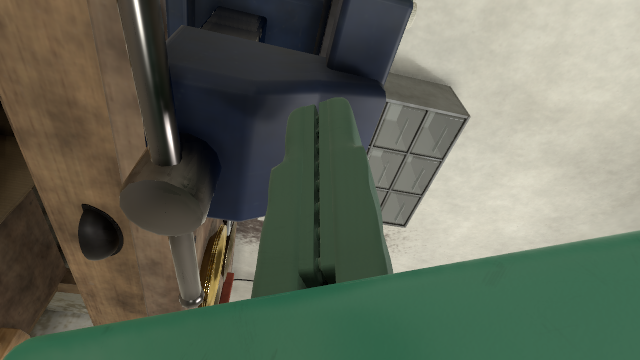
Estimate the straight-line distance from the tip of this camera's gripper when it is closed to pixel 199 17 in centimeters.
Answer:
14.6

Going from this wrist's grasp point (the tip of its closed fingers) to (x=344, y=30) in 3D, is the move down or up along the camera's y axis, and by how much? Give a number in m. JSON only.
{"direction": "up", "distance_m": 0.028}

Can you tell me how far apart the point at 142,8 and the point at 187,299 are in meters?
0.13

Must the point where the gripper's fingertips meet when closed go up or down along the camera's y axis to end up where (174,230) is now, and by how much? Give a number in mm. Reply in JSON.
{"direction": "down", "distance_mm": 50}

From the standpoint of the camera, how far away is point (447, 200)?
1.20 metres

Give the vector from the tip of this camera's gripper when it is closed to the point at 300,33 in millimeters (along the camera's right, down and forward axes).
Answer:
(-15, -71, 97)

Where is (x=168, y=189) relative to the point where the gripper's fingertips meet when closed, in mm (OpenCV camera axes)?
(-51, 35, -31)

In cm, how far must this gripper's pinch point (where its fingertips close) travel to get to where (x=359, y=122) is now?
2.0

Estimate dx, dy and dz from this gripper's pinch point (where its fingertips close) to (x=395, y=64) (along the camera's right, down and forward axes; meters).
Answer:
(0.192, -0.265, 0.736)

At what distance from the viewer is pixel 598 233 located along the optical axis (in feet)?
4.33

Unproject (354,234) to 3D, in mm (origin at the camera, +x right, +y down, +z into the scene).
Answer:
(7, 11, 72)

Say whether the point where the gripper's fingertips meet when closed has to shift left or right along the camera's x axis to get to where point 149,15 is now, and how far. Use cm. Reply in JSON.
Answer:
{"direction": "left", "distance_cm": 4.4}

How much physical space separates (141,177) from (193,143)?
0.95 inches

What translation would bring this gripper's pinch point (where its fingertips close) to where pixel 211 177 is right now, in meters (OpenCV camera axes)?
(-0.042, 0.031, -0.015)

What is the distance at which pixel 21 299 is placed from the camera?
111.4cm

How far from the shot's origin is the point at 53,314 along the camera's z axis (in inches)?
64.99

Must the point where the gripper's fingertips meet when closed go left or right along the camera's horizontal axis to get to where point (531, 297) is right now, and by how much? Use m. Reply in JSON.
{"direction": "right", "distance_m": 0.023}

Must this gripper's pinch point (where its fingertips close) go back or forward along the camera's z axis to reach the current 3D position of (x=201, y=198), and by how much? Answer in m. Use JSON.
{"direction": "back", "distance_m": 0.025}

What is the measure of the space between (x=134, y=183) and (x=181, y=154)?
0.057 feet

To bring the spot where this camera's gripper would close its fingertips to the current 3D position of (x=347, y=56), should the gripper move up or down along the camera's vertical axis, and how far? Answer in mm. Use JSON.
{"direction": "up", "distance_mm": 20}
